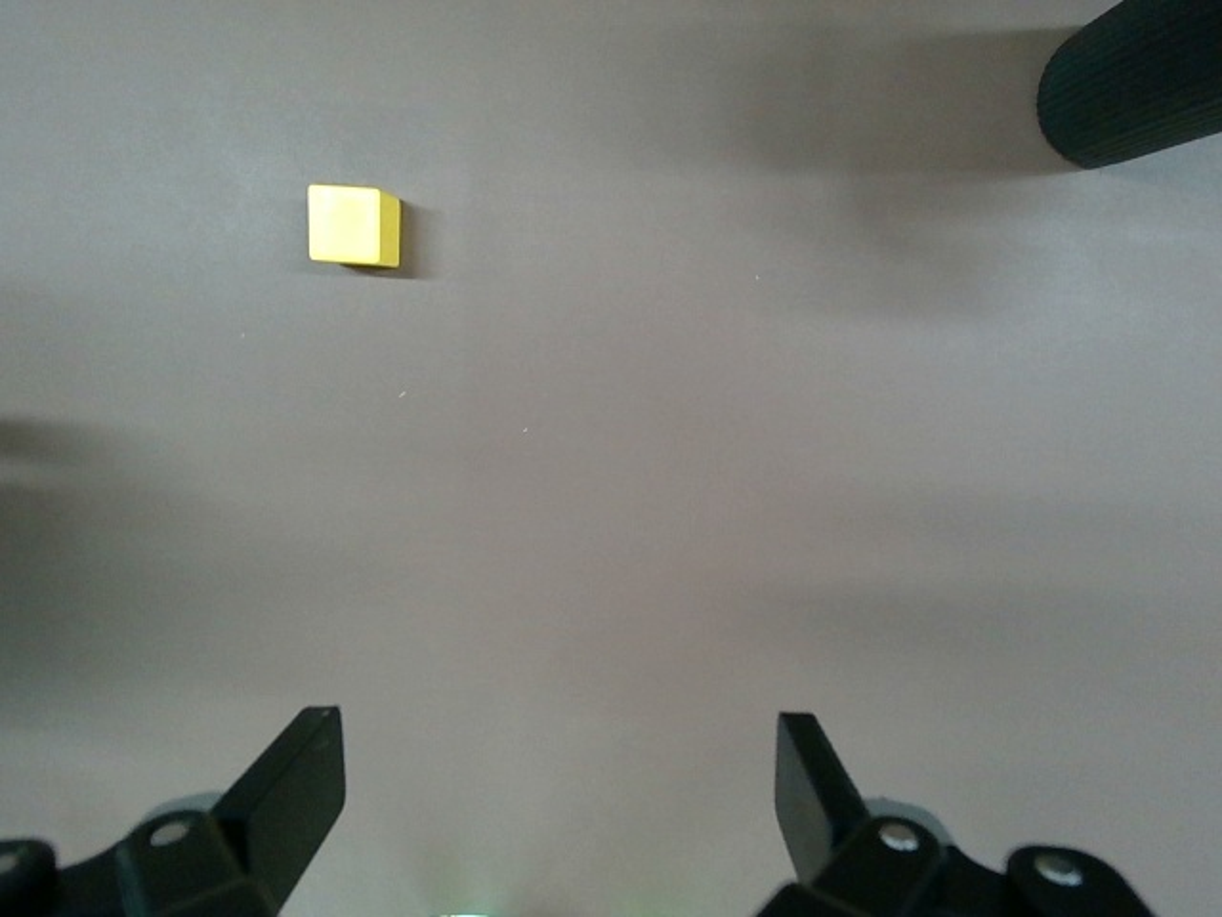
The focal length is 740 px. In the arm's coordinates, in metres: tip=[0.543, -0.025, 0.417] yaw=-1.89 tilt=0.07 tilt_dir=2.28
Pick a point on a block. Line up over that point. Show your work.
Block: at (358, 228)
Spot straight below the gripper: (614, 446)
Gap right in the picture ≈ -0.173 m
Gap up in the picture ≈ 0.160 m
Picture right, in the arm's axes = (cos(yaw), sin(yaw)) = (cos(-1.89), sin(-1.89)) = (-0.314, -0.949)
Picture up, in the arm's axes = (-sin(yaw), cos(yaw)) = (0.949, -0.314)
Move = gap right × picture right + gap up × picture up = -0.173 × (-0.314, -0.949) + 0.160 × (0.949, -0.314) = (0.206, 0.114) m
Goal = tip + move = (0.543, -0.025) + (0.206, 0.114) = (0.749, 0.089) m
Length of the move = √(0.206² + 0.114²) = 0.235 m
Lined up before moving (within 0.02 m)? 0.235 ≥ 0.02, so no
